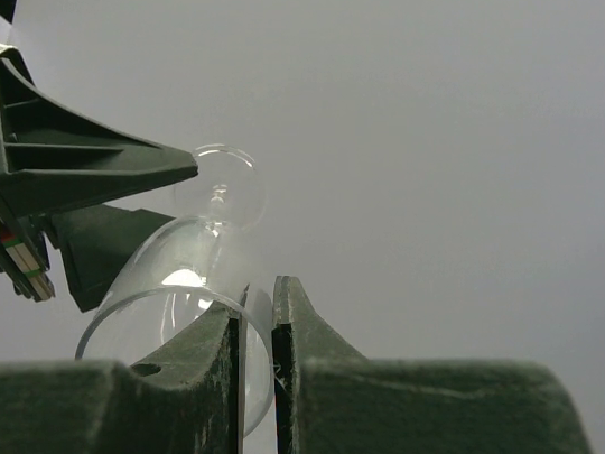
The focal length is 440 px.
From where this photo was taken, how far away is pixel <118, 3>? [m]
around 0.744 m
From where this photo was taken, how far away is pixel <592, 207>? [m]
around 0.618 m
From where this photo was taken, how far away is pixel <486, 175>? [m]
around 0.639 m
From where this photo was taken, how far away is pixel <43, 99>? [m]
around 0.210 m
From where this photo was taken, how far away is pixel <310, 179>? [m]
around 0.668 m
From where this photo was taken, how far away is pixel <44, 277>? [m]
around 0.210 m
